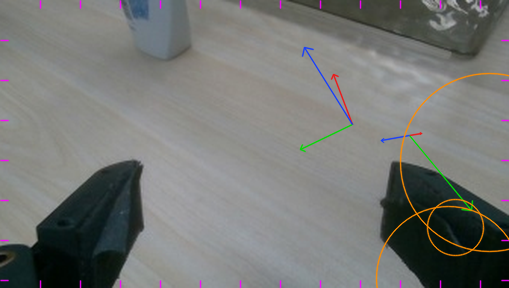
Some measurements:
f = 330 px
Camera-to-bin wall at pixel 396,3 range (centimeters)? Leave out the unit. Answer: 23.6
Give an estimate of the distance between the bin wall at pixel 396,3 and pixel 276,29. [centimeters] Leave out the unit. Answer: 8.5
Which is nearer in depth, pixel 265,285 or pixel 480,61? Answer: pixel 265,285
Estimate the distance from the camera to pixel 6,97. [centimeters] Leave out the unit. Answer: 22.9
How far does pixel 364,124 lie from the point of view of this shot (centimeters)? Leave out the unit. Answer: 20.0
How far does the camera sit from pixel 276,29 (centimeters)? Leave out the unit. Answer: 26.6
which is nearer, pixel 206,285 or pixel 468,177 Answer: pixel 206,285
